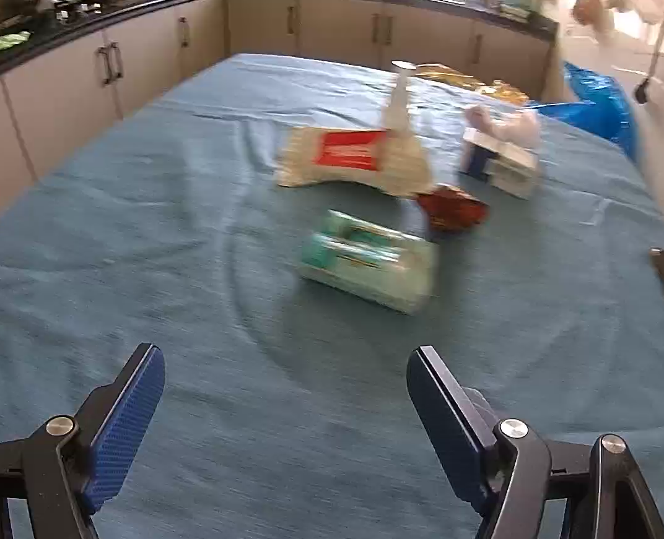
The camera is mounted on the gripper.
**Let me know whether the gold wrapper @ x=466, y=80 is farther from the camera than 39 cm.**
yes

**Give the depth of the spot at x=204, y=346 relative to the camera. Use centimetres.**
19.8

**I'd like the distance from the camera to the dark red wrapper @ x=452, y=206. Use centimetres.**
26.5

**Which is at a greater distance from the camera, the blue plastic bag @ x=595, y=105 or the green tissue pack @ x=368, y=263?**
blue plastic bag

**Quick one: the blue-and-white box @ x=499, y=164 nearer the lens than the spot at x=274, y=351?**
no

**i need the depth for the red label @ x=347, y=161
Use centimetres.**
29.9

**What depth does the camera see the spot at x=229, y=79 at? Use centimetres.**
49.1

